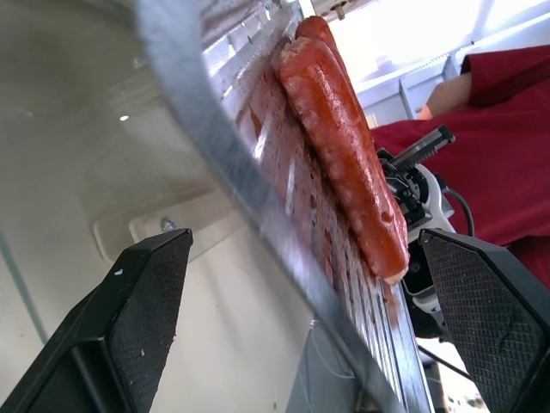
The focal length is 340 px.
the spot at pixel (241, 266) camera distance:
28.8cm
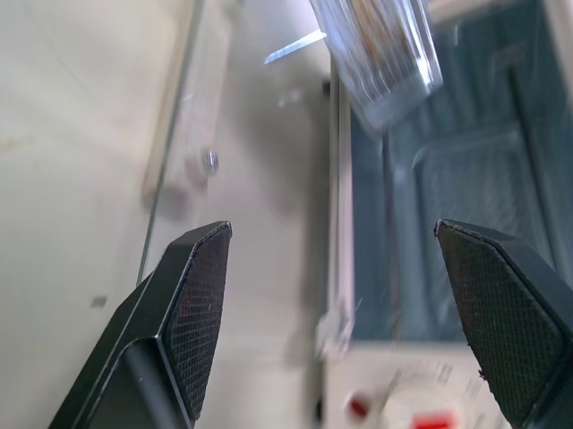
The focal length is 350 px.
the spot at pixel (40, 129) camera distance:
13.6cm
